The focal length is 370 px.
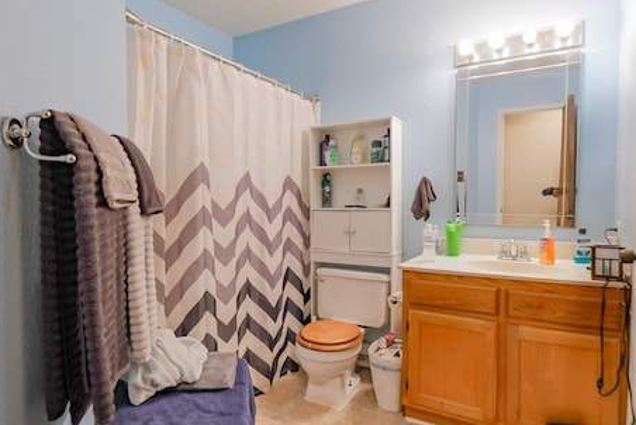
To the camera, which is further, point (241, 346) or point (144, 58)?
point (241, 346)

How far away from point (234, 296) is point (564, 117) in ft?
6.92

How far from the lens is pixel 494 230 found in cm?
226

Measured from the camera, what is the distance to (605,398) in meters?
1.56

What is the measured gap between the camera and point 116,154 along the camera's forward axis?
3.26ft

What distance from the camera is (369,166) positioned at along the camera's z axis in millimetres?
2528

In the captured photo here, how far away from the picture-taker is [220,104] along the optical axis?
2107 millimetres

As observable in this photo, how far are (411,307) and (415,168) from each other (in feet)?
3.16

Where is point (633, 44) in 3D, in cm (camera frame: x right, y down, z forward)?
(132, -70, 160)

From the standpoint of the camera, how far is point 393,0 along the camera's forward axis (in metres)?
2.52

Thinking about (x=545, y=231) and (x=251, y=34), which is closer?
(x=545, y=231)

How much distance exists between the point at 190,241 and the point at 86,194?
3.86 ft

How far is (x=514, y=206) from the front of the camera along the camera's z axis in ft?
7.25

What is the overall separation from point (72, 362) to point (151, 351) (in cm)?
42

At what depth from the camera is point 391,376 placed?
2.07 meters

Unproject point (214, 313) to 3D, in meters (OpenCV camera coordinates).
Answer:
(-0.58, 0.56, 2.05)

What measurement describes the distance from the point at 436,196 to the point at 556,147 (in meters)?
0.69

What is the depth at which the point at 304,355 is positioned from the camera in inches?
81.9

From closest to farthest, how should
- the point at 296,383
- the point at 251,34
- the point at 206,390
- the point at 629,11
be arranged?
the point at 206,390 < the point at 629,11 < the point at 296,383 < the point at 251,34

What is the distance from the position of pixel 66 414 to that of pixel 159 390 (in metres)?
0.30

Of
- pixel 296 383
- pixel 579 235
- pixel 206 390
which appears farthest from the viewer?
pixel 296 383

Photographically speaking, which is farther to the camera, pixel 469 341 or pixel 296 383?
pixel 296 383

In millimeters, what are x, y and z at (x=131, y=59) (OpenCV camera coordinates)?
(-863, -703, 1713)
